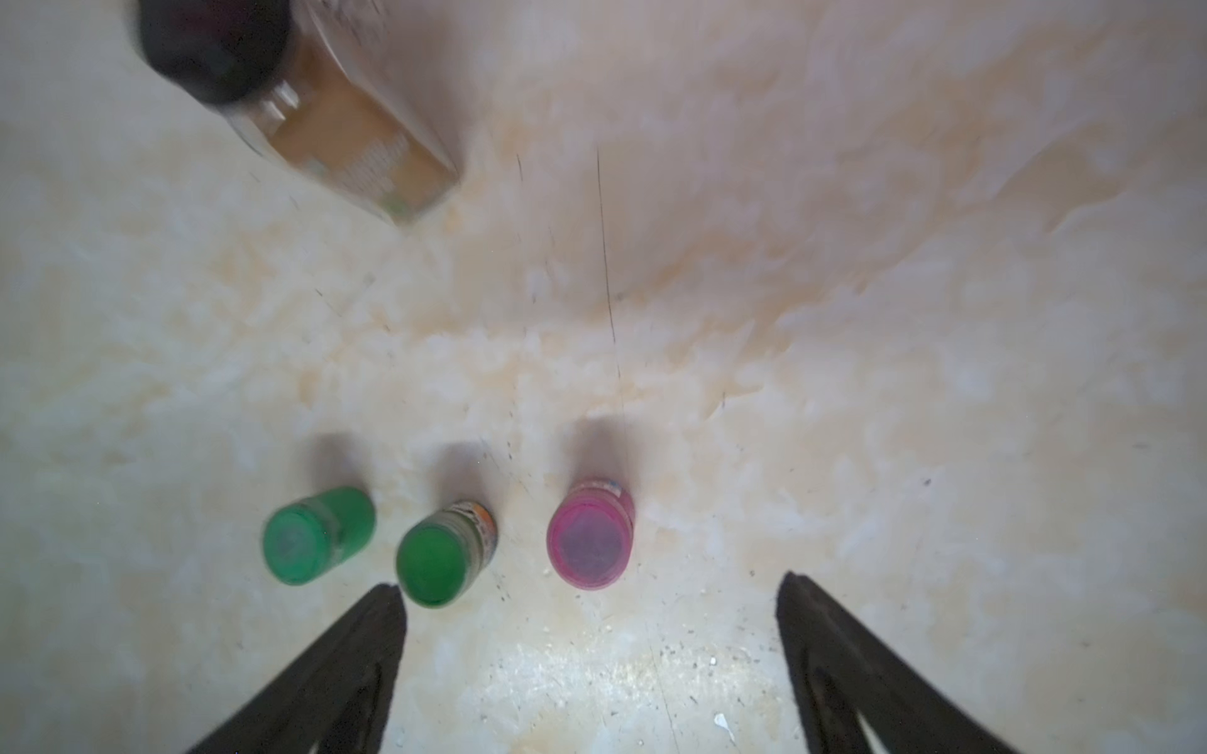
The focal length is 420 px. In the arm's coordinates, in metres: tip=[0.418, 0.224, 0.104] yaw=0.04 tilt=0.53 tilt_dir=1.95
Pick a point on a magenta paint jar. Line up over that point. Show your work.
Magenta paint jar: at (588, 540)
Going straight down, the gripper lands at: (625, 509)
Error right in the image ~ -0.013 m
Error up in the image ~ -0.010 m
Image right, in the arm's axes = (cos(yaw), sin(yaw)) = (cos(0.04), sin(0.04)) = (0.999, 0.040)
Image up, in the arm's axes = (-sin(yaw), cos(yaw)) = (-0.040, 0.999)
Move = error right * image right + error up * image up = -0.013 * (0.999, 0.040) + (-0.010) * (-0.040, 0.999) = (-0.013, -0.011) m
New position = tip + move = (0.418, 0.224) + (-0.013, -0.011) = (0.405, 0.213) m
Length of the move = sqrt((-0.013)**2 + (-0.011)**2) = 0.017 m
Lined up to begin with (within 0.02 m)? 0.017 < 0.02, so yes
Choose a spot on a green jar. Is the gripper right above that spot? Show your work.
Green jar: at (320, 529)
Going straight down, the gripper lands at: (625, 509)
Error right in the image ~ -0.132 m
Error up in the image ~ -0.015 m
Image right, in the arm's axes = (cos(yaw), sin(yaw)) = (cos(0.04), sin(0.04)) = (0.999, 0.040)
Image up, in the arm's axes = (-sin(yaw), cos(yaw)) = (-0.040, 0.999)
Move = error right * image right + error up * image up = -0.132 * (0.999, 0.040) + (-0.015) * (-0.040, 0.999) = (-0.131, -0.020) m
New position = tip + move = (0.418, 0.224) + (-0.131, -0.020) = (0.287, 0.204) m
Length of the move = sqrt((-0.131)**2 + (-0.020)**2) = 0.133 m
Lined up (within 0.02 m)? 0.133 >= 0.02, so no
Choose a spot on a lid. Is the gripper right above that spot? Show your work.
Lid: at (211, 43)
Going straight down, the gripper lands at: (625, 509)
Error right in the image ~ -0.107 m
Error up in the image ~ 0.132 m
Image right, in the arm's axes = (cos(yaw), sin(yaw)) = (cos(0.04), sin(0.04)) = (0.999, 0.040)
Image up, in the arm's axes = (-sin(yaw), cos(yaw)) = (-0.040, 0.999)
Move = error right * image right + error up * image up = -0.107 * (0.999, 0.040) + 0.132 * (-0.040, 0.999) = (-0.112, 0.128) m
New position = tip + move = (0.418, 0.224) + (-0.112, 0.128) = (0.306, 0.352) m
Length of the move = sqrt((-0.112)**2 + 0.128**2) = 0.170 m
Lined up (within 0.02 m)? 0.170 >= 0.02, so no
